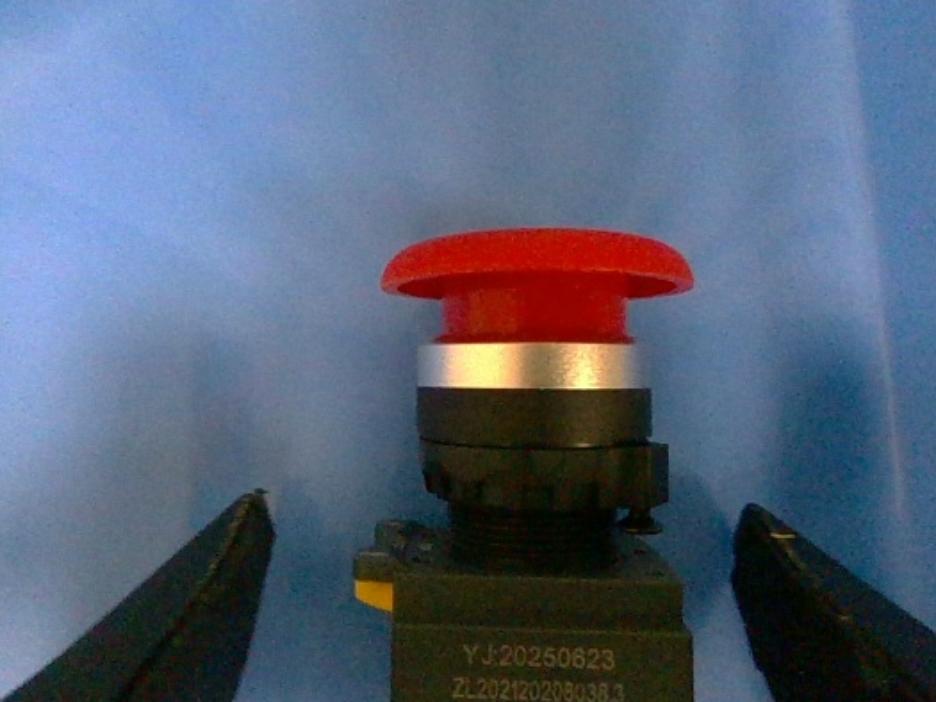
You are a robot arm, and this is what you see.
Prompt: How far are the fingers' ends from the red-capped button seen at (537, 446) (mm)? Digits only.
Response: 18

